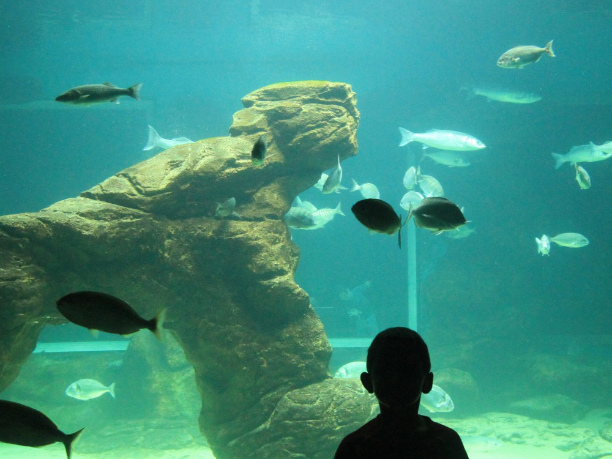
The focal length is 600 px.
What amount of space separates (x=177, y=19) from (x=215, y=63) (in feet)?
13.3

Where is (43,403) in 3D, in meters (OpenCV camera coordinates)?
(-6.30, 4.20, 15.13)

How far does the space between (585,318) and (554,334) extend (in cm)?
121

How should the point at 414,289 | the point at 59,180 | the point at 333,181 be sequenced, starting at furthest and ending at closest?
the point at 59,180
the point at 414,289
the point at 333,181

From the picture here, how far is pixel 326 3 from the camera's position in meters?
17.7

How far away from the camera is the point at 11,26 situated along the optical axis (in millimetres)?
18752

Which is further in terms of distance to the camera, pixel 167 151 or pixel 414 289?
pixel 414 289

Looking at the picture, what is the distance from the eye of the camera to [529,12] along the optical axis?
16902 mm

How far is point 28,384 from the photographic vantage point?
15.3 meters

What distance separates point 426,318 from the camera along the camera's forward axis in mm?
17873

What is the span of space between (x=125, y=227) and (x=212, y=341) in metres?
1.76

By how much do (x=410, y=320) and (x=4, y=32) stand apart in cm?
1573

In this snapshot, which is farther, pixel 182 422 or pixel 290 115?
pixel 182 422

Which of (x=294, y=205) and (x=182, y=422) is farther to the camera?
(x=182, y=422)

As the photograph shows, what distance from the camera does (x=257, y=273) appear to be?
25.3 ft

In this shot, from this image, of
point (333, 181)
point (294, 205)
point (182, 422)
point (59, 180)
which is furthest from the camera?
point (59, 180)

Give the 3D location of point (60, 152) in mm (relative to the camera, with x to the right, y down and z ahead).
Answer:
(-9271, -2948, 23672)

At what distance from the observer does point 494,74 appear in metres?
20.1

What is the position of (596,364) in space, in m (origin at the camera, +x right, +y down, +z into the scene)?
(7.85, 3.64, 15.77)

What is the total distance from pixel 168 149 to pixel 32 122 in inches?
653

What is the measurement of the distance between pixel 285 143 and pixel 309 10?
442 inches

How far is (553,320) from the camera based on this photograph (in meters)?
18.1

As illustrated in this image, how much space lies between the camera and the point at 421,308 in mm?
18514
